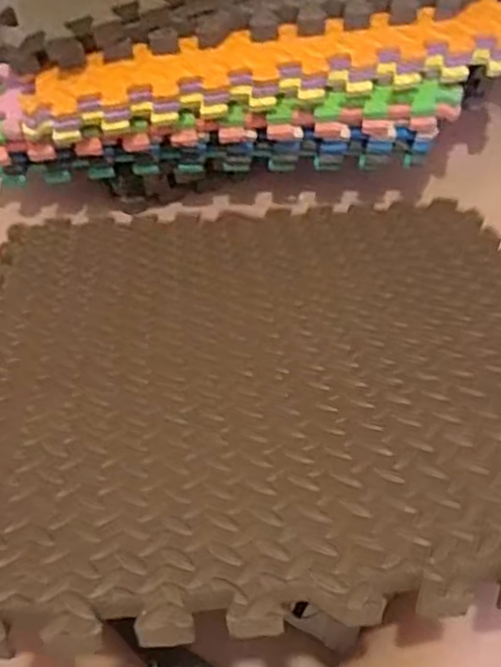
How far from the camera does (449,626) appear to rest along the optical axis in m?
0.460

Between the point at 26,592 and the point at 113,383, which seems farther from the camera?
the point at 113,383

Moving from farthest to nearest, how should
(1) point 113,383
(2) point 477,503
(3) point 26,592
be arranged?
(1) point 113,383 > (2) point 477,503 > (3) point 26,592

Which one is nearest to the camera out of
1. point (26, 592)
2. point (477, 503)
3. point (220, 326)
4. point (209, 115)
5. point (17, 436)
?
point (26, 592)

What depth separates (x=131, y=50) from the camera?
82.9 centimetres

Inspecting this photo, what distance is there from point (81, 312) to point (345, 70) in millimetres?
467

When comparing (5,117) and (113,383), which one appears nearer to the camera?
(113,383)

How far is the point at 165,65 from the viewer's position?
2.738 feet

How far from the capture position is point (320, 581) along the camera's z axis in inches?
14.46

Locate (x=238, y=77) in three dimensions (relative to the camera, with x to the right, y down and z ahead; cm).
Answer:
(-1.5, -30.4, 82.3)

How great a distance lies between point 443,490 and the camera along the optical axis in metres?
0.429

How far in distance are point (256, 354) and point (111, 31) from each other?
470 mm

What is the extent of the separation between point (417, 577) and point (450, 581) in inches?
0.89

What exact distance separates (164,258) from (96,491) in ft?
1.229

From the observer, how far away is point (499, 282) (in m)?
0.698

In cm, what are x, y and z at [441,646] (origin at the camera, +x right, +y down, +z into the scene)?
(15.6, 25.6, 45.6)

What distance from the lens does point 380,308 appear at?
659mm

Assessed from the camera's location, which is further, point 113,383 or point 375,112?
point 375,112

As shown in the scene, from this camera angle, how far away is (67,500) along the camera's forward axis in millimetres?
427

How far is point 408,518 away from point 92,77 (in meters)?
0.673

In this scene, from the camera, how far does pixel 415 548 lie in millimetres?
386

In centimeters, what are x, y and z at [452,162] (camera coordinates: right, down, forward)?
(31.9, -25.7, 102.7)

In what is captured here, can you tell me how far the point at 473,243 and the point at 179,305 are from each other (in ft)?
1.243
